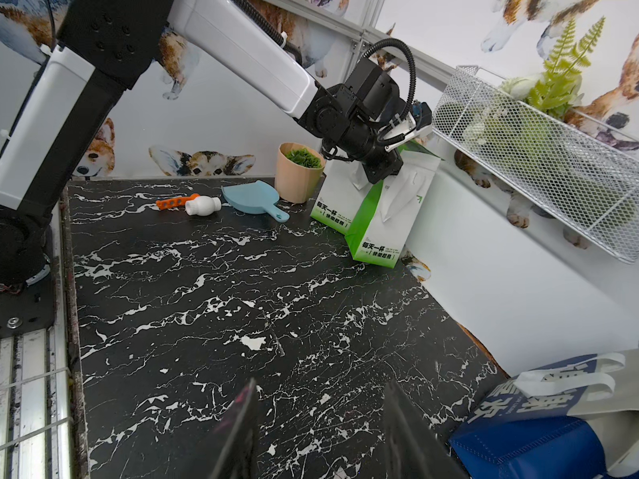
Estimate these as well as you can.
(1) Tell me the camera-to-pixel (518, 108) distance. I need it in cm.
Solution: 42.7 cm
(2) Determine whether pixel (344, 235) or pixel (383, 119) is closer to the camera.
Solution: pixel (383, 119)
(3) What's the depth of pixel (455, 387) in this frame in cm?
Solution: 51.5 cm
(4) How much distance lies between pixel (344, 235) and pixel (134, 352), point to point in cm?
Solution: 51.3 cm
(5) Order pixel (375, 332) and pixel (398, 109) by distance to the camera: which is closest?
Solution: pixel (398, 109)
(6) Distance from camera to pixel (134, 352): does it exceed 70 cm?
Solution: no
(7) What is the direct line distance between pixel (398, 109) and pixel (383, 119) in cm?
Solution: 3.1 cm
